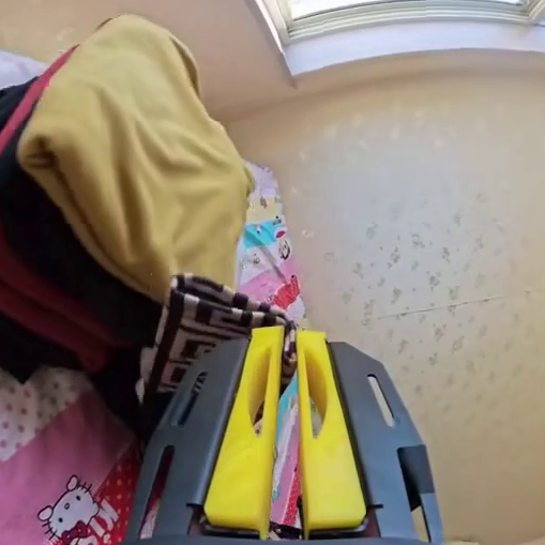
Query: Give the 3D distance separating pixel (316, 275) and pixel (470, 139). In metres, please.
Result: 1.215 m
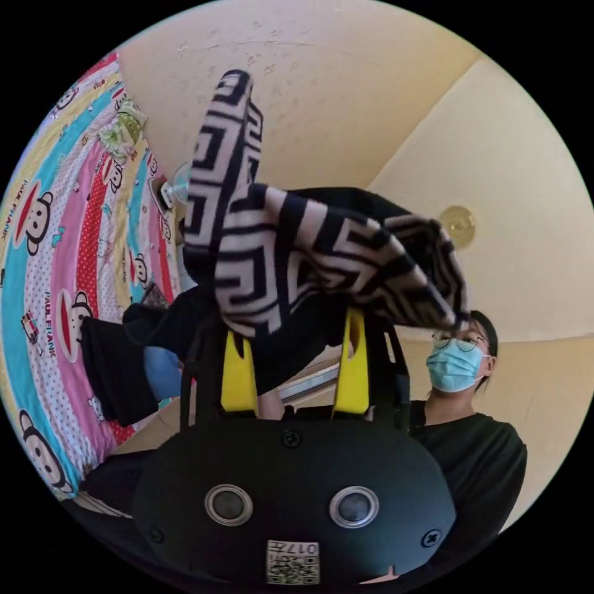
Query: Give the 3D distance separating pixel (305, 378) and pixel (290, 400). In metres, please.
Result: 0.354 m
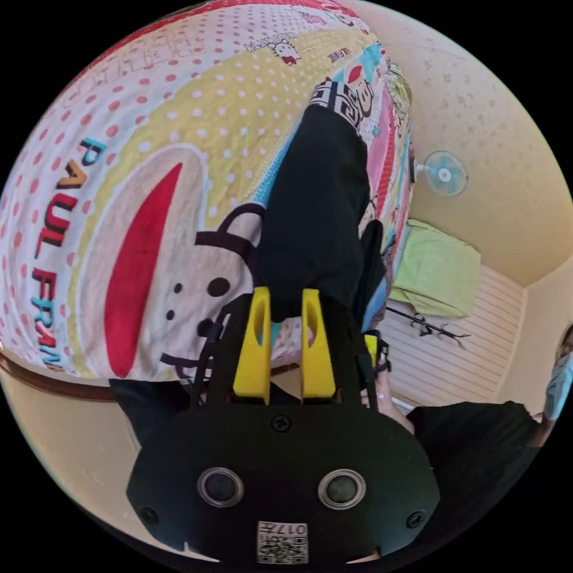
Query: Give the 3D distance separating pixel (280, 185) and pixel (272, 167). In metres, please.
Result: 0.021 m
